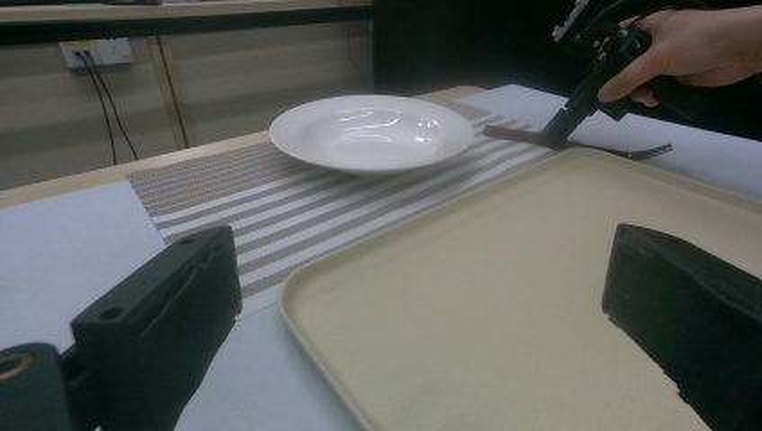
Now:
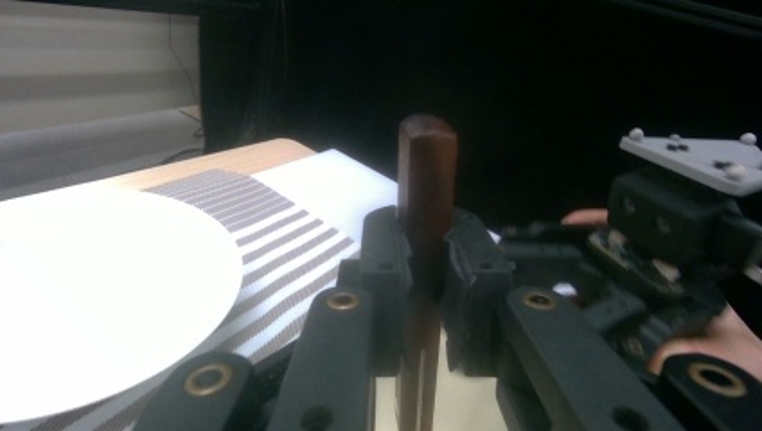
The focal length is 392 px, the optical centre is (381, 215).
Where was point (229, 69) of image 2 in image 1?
[398, 63]
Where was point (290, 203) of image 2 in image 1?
[487, 112]
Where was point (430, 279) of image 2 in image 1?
moved
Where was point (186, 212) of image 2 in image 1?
[421, 104]
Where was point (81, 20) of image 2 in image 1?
[291, 45]
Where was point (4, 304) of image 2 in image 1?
[331, 150]
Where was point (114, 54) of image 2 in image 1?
[311, 68]
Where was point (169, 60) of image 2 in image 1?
[349, 67]
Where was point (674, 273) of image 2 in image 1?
out of view
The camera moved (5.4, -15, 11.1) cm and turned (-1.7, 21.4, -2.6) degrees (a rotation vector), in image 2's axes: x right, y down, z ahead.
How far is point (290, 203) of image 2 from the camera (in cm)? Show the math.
Same point in image 1: (487, 112)
Lens distortion: small
With the camera's turn undone = (487, 112) rotated by (1.7, -21.4, 2.6) degrees = (343, 104)
Disparity in y = 104 - 203 = -99 px
Pixels from centre = 104 - 215 = -111 px
Depth = (focal length * move down - pixels from centre * move ahead) / disparity = (392 * (-15) - (-111) * 11.1) / (-99) = (-5880 - (-1232.1)) / (-99) = -4647.9 / (-99) = 46.9 cm
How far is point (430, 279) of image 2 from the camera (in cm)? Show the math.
Same point in image 1: it moved, so can't triangulate
Depth by eye: about 9.5 cm
